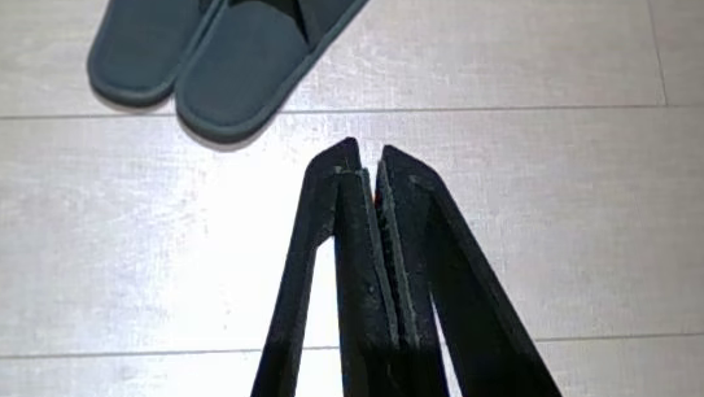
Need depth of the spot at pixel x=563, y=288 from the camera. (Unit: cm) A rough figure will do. 68 cm
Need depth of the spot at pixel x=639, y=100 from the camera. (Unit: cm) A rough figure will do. 74 cm
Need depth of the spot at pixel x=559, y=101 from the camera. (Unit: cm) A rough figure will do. 73 cm
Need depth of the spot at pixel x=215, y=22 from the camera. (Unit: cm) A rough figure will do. 71 cm
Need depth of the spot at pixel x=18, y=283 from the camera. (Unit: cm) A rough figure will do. 64 cm
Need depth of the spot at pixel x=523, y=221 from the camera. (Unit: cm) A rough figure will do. 69 cm
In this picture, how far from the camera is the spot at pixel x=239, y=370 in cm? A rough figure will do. 63 cm
